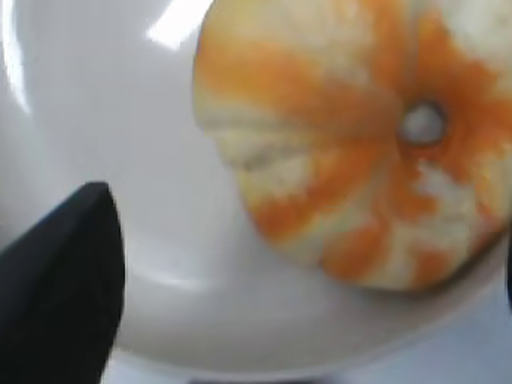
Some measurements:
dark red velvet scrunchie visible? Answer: no
